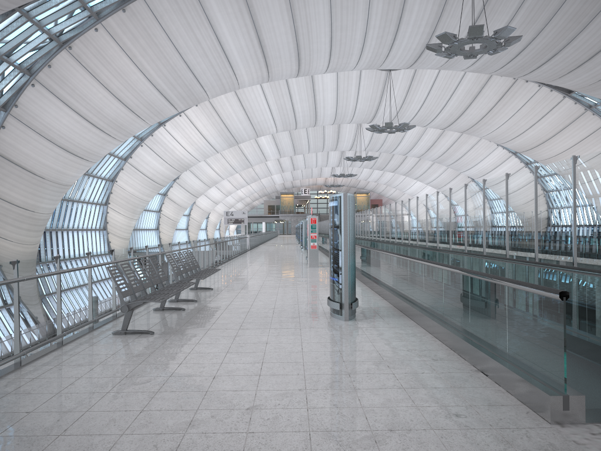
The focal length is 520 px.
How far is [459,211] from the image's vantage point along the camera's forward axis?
34.6 ft

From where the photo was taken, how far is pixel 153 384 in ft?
15.1

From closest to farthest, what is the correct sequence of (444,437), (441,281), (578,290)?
1. (444,437)
2. (578,290)
3. (441,281)

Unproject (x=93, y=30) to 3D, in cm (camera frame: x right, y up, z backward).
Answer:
(-985, 926, -2477)

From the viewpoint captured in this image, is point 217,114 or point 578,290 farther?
point 217,114

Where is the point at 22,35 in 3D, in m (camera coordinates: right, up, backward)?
(-12.02, 8.21, -22.51)

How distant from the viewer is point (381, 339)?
20.8ft

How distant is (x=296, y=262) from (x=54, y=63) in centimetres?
1570

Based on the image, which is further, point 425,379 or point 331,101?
point 331,101

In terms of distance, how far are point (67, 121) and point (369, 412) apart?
93.3 feet

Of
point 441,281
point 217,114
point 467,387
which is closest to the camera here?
point 467,387

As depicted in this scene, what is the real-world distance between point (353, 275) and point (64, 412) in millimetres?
4756

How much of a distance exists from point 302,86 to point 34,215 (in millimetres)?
23221

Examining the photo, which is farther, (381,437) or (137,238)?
(137,238)

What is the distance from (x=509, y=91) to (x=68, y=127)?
3454 cm

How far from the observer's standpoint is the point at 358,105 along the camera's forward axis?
4705 cm

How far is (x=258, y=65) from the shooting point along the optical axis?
30.6 metres

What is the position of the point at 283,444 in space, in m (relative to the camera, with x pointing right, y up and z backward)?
(-0.11, -1.38, -3.29)

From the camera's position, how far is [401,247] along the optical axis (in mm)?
14796

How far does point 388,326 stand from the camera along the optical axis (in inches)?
285

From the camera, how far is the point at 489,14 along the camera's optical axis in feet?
90.7

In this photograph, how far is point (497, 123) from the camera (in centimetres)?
4791

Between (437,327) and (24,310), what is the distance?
4.68 metres
